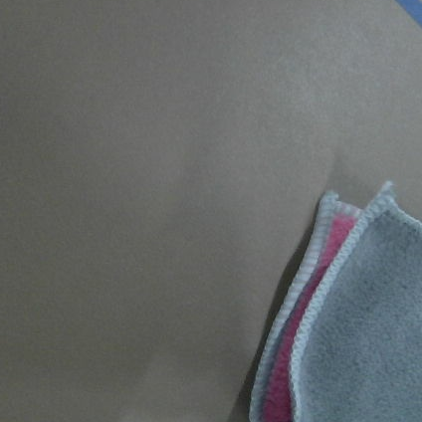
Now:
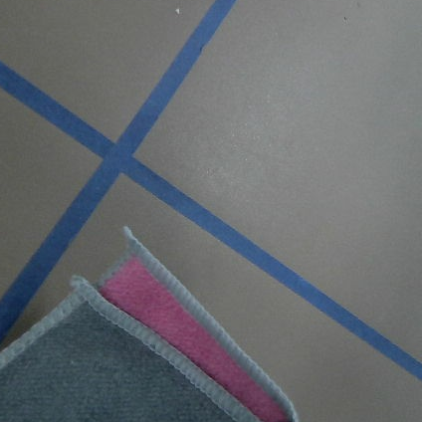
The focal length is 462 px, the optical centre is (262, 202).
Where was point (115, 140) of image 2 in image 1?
out of view
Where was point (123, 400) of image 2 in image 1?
out of view
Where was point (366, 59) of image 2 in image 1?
out of view
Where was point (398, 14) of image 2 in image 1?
out of view
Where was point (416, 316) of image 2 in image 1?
out of view
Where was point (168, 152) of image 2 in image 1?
out of view
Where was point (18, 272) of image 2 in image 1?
out of view
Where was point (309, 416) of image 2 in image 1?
out of view
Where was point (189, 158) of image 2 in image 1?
out of view
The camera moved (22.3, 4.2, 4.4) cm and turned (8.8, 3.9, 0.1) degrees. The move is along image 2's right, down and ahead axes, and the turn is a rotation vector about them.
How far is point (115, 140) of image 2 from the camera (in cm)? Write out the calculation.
Same point in image 1: out of view, so can't triangulate
Depth: about 22.9 cm
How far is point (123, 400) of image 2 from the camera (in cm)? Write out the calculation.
Same point in image 1: out of view, so can't triangulate
Depth: about 19.0 cm
